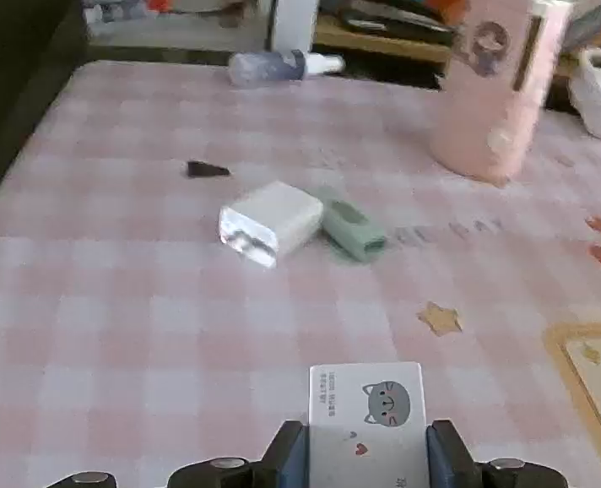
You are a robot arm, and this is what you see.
Query: Has the small white staple box at (368,461) got more than 20 cm of space between it and the camera? Answer yes or no.
Result: No
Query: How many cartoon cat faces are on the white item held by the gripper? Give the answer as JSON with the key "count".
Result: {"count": 1}
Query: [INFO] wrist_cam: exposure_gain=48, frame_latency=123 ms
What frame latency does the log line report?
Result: 123 ms
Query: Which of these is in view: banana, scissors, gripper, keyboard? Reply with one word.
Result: Gripper
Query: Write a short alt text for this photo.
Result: A robot gripper holds a small white item with a cartoon cat on it above a pink and white checked tabletop with a few small objects.
